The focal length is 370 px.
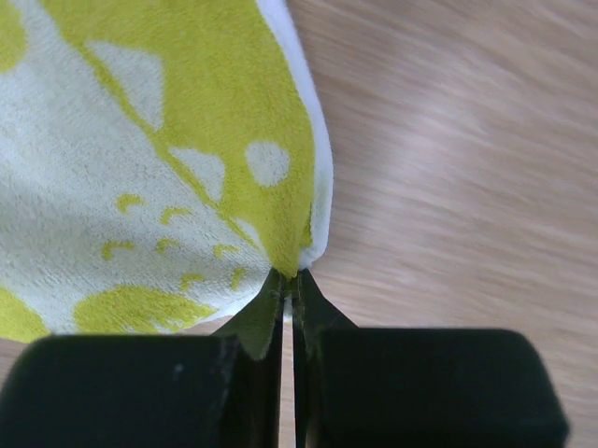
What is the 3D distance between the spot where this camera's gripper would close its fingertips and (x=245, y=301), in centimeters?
2.3

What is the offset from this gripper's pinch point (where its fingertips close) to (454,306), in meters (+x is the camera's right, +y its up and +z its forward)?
(0.075, -0.019, 0.019)

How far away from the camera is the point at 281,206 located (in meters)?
0.127

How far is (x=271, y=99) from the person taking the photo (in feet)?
0.361

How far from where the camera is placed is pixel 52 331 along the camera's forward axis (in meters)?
0.157

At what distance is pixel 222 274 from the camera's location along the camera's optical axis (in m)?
0.145

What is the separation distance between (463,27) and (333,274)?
0.098 meters

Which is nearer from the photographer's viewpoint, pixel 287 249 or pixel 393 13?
pixel 393 13

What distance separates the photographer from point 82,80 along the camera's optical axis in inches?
4.20

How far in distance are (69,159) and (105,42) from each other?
0.133ft

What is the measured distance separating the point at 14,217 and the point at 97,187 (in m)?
0.035

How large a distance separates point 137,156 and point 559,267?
0.173m

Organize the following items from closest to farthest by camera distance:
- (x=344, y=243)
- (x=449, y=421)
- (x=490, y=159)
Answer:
1. (x=449, y=421)
2. (x=490, y=159)
3. (x=344, y=243)

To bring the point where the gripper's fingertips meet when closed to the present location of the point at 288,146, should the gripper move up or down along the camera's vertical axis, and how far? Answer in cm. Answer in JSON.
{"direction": "up", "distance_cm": 4.4}

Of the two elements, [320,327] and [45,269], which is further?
[45,269]

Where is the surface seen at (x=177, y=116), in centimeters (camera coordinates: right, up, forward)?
(-3.8, 3.4, 11.3)

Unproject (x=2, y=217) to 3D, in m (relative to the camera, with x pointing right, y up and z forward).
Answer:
(-0.106, 0.003, 0.129)

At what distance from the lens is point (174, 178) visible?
124 millimetres

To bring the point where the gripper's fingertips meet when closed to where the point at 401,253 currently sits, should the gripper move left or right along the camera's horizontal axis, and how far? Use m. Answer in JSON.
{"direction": "right", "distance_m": 0.045}

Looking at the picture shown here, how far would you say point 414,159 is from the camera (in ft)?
0.408

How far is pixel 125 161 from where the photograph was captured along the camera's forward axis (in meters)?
0.121

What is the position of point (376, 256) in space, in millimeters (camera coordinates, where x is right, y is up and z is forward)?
(31, -12, 149)

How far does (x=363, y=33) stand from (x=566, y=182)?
0.303 feet

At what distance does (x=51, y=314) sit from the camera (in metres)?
0.152

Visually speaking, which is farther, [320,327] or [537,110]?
[537,110]

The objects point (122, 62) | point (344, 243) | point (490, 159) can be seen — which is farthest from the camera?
point (344, 243)

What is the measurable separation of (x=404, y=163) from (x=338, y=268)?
0.052 m
